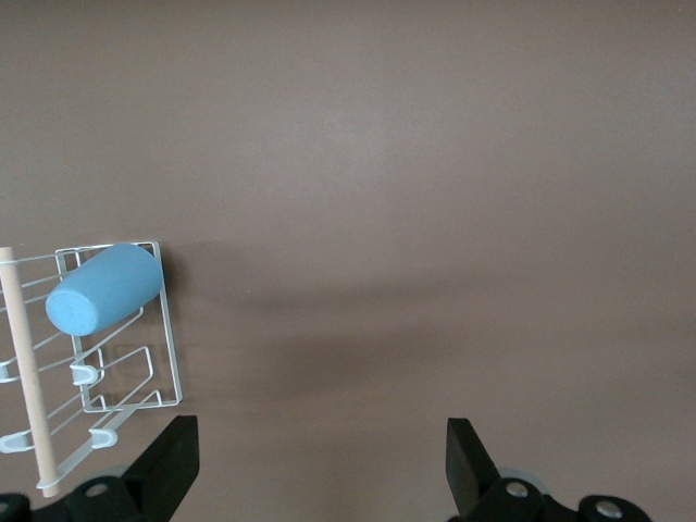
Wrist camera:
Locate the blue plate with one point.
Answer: No blue plate in view, so I can't say.
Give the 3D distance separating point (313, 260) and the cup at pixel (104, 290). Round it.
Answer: The distance is about 24cm.
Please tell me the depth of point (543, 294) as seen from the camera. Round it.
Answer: 56cm or so.
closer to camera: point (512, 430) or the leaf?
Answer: I can't see the leaf here.
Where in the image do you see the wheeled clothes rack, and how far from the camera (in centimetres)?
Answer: I can't find the wheeled clothes rack in this picture.
